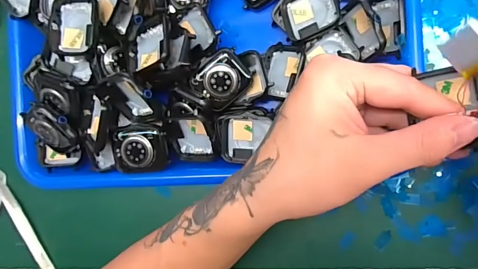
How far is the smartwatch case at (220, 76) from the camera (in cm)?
26.8
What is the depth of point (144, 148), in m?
0.270
